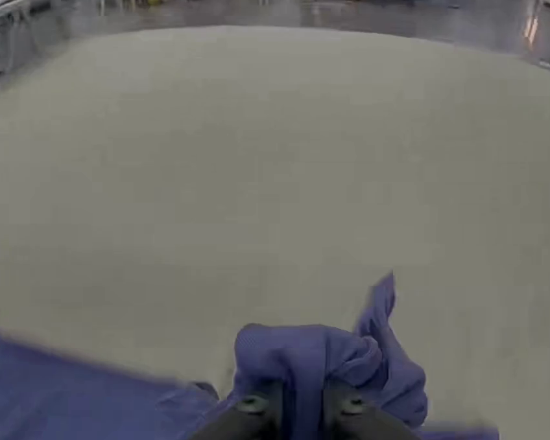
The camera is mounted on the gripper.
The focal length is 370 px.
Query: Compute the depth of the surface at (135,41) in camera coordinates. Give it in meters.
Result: 1.095 metres.
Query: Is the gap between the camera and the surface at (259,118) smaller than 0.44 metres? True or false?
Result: False.
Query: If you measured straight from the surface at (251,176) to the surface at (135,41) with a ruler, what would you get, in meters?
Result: 0.918 metres.
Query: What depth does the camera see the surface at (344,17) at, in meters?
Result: 3.076 metres.
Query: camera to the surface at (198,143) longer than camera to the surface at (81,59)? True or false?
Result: False.
